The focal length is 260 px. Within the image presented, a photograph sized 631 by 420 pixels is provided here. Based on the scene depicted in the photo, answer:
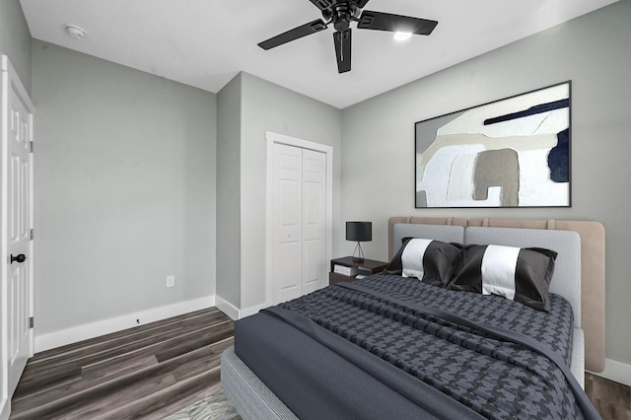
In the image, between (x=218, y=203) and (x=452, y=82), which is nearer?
(x=452, y=82)

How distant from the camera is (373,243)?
142 inches

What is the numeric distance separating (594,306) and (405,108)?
2518 millimetres

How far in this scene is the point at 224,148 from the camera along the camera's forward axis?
3303mm

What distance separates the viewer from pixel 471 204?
2.68 meters

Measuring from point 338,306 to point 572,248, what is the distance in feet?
6.02

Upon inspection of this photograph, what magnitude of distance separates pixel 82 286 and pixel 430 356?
311cm

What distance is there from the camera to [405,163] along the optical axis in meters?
3.22

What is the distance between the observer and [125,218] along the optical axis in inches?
111

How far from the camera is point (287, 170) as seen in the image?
3441 mm

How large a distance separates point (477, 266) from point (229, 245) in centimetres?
256

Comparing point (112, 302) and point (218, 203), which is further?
point (218, 203)

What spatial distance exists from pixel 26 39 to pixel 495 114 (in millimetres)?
4155

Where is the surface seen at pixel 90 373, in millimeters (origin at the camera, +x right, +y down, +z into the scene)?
(-1758, 1273, 2066)

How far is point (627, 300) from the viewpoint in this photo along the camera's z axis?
1.92m

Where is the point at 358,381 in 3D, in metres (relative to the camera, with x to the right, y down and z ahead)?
(0.17, 0.67, 1.04)

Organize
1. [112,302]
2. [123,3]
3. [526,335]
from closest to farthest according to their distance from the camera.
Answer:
[526,335] → [123,3] → [112,302]

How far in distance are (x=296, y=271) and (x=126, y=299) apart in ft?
6.25

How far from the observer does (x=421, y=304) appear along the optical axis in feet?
5.81

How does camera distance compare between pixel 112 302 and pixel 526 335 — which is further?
pixel 112 302

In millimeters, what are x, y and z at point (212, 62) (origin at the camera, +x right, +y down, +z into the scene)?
(-1087, -1556, 2795)

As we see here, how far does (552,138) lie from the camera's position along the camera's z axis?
2.22 metres

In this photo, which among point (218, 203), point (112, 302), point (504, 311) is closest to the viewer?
point (504, 311)
